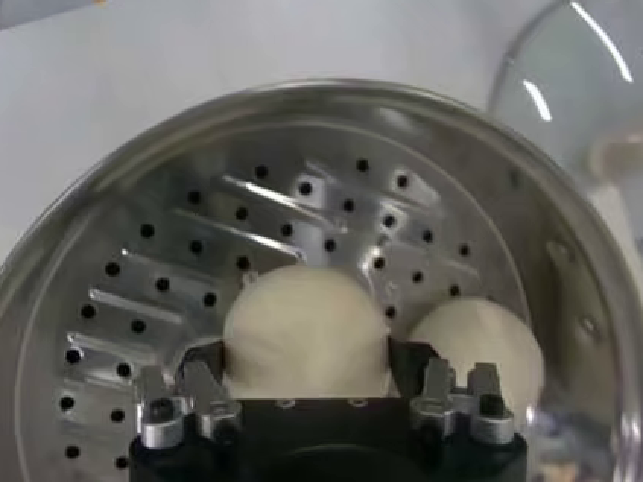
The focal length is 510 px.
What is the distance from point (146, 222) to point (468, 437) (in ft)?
0.545

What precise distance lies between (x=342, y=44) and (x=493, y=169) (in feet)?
0.702

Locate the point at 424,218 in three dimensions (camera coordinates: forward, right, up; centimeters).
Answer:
(28.0, 5.6, 1.3)

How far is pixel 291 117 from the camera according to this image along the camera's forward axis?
0.248m

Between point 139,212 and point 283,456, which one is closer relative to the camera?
point 283,456

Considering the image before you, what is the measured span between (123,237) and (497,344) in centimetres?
18.9

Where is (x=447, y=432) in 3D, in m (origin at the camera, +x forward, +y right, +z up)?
(0.153, 0.037, -0.057)

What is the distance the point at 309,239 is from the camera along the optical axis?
26.2 cm

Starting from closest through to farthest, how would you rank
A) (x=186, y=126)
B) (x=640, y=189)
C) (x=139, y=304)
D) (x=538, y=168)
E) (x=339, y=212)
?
(x=186, y=126) < (x=538, y=168) < (x=139, y=304) < (x=339, y=212) < (x=640, y=189)

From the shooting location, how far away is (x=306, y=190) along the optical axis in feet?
0.852

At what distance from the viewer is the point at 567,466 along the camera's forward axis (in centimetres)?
26.9

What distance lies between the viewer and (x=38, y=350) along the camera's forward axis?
8.82 inches

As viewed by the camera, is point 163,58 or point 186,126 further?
point 163,58

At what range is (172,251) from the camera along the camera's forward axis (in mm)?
242

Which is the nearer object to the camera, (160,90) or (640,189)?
(160,90)

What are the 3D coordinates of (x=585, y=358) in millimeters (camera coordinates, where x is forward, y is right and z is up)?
(264, 133, -59)

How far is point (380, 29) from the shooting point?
1.385ft

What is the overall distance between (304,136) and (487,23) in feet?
0.929

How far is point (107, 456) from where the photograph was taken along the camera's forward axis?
0.241 metres

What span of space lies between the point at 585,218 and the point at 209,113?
0.537 feet

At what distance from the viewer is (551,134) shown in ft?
1.552

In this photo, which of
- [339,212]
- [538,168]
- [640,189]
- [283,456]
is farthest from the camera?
[640,189]
